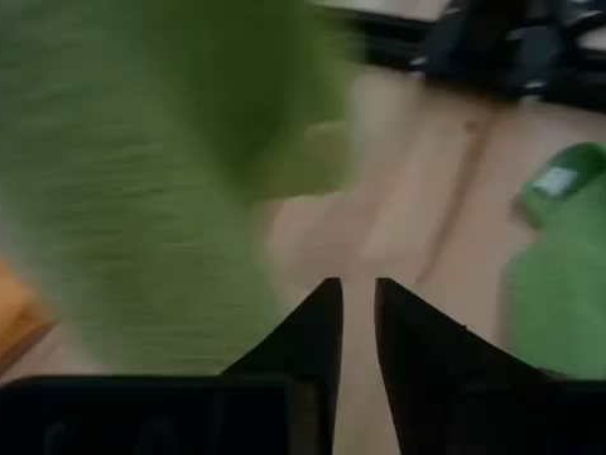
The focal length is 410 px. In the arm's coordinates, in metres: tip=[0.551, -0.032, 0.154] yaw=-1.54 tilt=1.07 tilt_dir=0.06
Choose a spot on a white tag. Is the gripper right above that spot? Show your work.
White tag: at (553, 183)
Where the gripper would land: (360, 449)
Gap right in the image ≈ 0.154 m
Gap up in the image ≈ 0.174 m
Image right, in the arm's axes = (cos(yaw), sin(yaw)) = (cos(-1.54), sin(-1.54)) = (0.031, -1.000)
Image up, in the arm's axes = (-sin(yaw), cos(yaw)) = (1.000, 0.031)
Move = gap right × image right + gap up × image up = 0.154 × (0.031, -1.000) + 0.174 × (1.000, 0.031) = (0.179, -0.149) m
New position = tip + move = (0.551, -0.032) + (0.179, -0.149) = (0.730, -0.181) m
Distance to move = √(0.179² + (-0.149)²) = 0.233 m
Lined up (within 0.02 m)? 0.233 ≥ 0.02, so no
